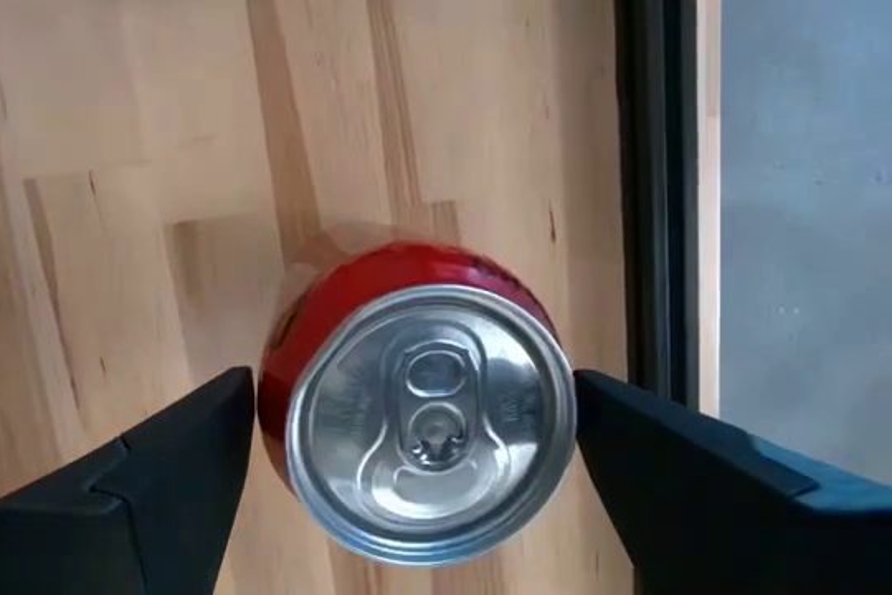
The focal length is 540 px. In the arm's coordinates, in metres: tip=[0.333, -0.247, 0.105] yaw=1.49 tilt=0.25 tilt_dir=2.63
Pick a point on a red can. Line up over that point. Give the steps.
Red can: at (423, 420)
Where the gripper would land: (424, 390)
Offset right in the picture ~ -0.003 m
Offset up in the picture ~ -0.001 m
Picture right, in the arm's axes = (cos(yaw), sin(yaw)) = (cos(1.49), sin(1.49)) = (0.081, 0.997)
Picture up, in the arm's axes = (-sin(yaw), cos(yaw)) = (-0.997, 0.081)
Move = offset right * picture right + offset up * picture up = -0.003 * (0.081, 0.997) + (-0.001) * (-0.997, 0.081) = (0.001, -0.003) m
Goal = tip + move = (0.333, -0.247) + (0.001, -0.003) = (0.334, -0.250) m
Distance to move = sqrt(0.001**2 + (-0.003)**2) = 0.003 m
Already lined up (within 0.02 m)? 0.003 < 0.02, so yes
